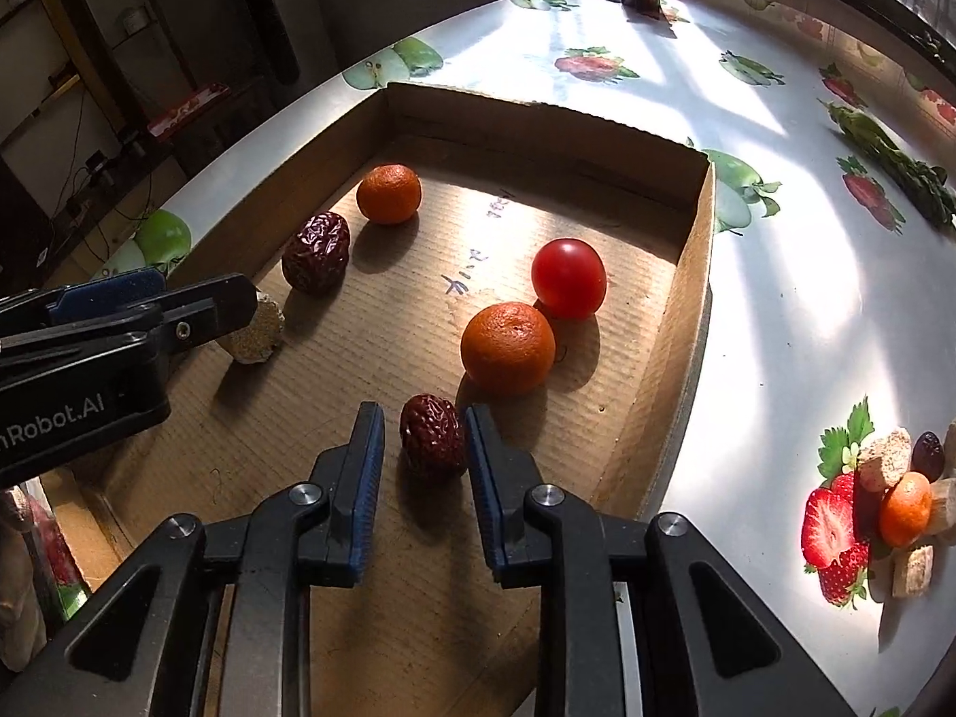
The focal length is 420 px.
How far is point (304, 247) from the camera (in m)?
0.177
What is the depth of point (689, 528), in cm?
6.1
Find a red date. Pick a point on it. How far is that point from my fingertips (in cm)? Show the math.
Where the fingertips would meet: pixel (423, 421), depth ≈ 12.9 cm
Red date: pixel (434, 444), depth ≈ 12.3 cm
Ahead = object depth − fingertip depth = 12.3 − 12.9 = -0.6 cm
Right of the fingertips ≈ 0.3 cm
Down from the fingertips ≈ 0.6 cm
Straight-line distance = √(ahead² + right² + down²) = √((-0.6)² + 0.3² + 0.6²) = 0.9 cm
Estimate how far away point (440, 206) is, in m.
0.211
